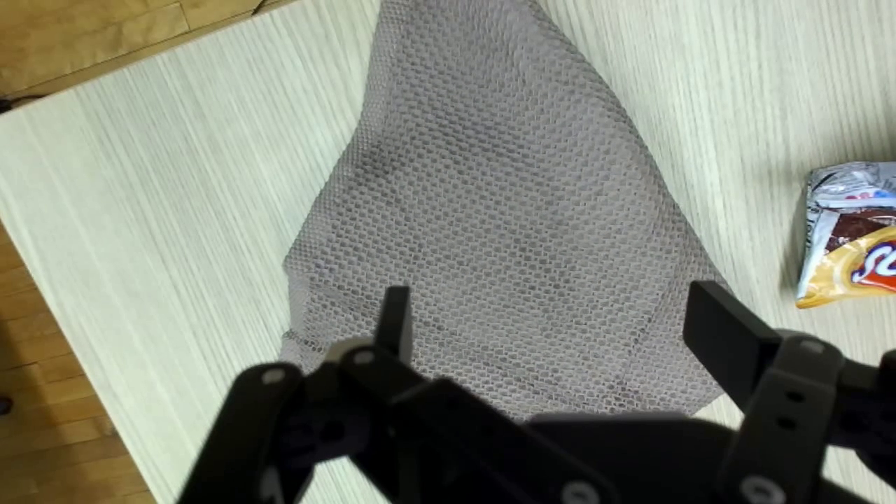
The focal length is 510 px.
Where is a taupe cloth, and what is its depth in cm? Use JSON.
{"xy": [495, 205], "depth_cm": 31.4}
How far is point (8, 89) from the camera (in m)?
1.11
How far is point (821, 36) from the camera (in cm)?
28.2
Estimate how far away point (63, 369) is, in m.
1.22
